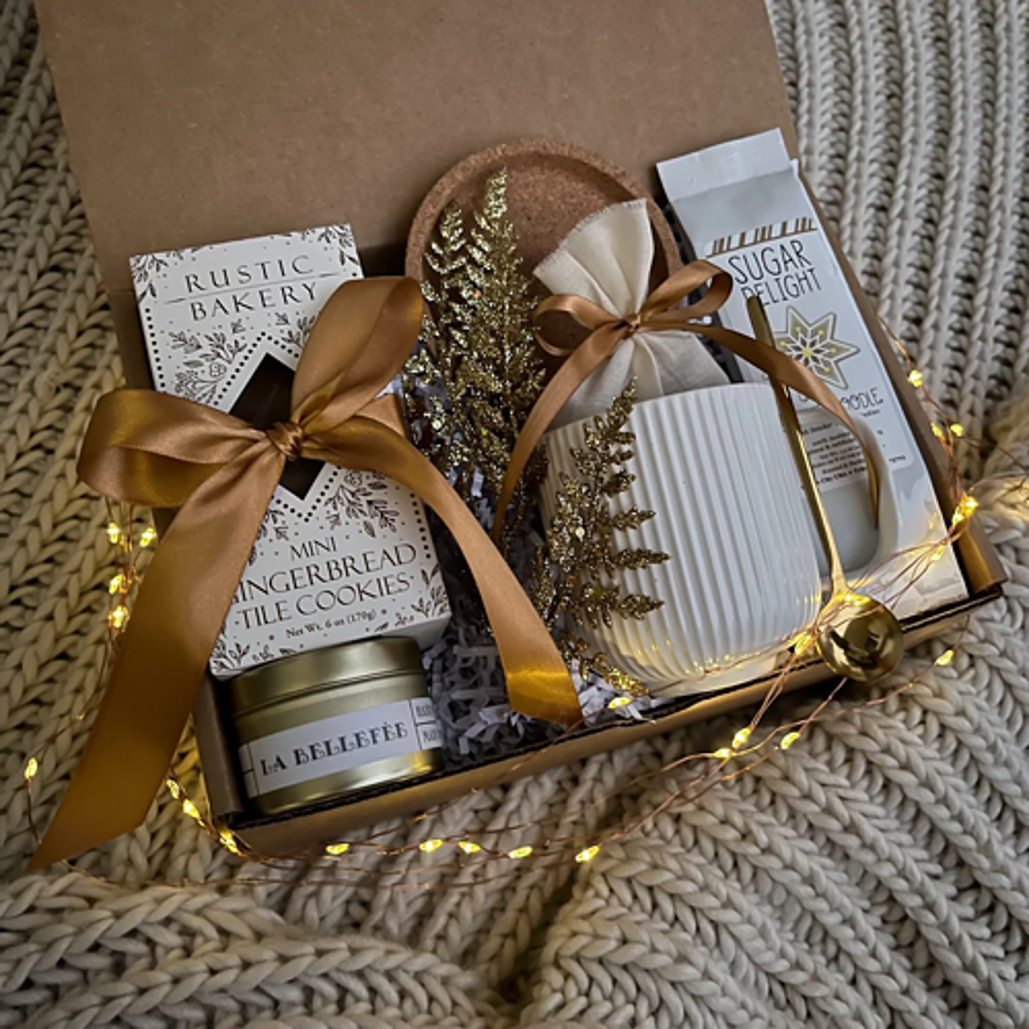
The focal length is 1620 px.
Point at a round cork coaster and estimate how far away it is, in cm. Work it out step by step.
Pixel: (540, 200)
Opposite edges: (427, 196), (657, 206)
Span in the image = √((657 − 427)² + (206 − 196)²) = 230 px
Real span ≈ 8.8 cm
Distance from the camera = focal length × real span / span in the image = 1620 × 8.8 / 230 = 62.0 cm
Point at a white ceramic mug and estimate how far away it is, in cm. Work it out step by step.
Pixel: (708, 540)
Opposite edges: (696, 392), (717, 684)
Span in the image = √((717 − 696)² + (684 − 392)²) = 293 px
Real span ≈ 9.8 cm
Distance from the camera = focal length × real span / span in the image = 1620 × 9.8 / 293 = 54.2 cm
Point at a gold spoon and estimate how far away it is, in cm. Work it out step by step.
Pixel: (846, 610)
Opposite edges: (752, 297), (871, 680)
Span in the image = √((871 − 752)² + (680 − 297)²) = 401 px
Real span ≈ 13.9 cm
Distance from the camera = focal length × real span / span in the image = 1620 × 13.9 / 401 = 56.2 cm
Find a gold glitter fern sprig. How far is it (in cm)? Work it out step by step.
Pixel: (480, 352)
Opposite edges: (488, 184), (509, 538)
Span in the image = √((509 − 488)² + (538 − 184)²) = 355 px
Real span ≈ 12.6 cm
Distance from the camera = focal length × real span / span in the image = 1620 × 12.6 / 355 = 57.5 cm
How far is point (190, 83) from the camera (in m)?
0.59
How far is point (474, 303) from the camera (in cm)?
58.1
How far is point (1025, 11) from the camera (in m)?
0.72
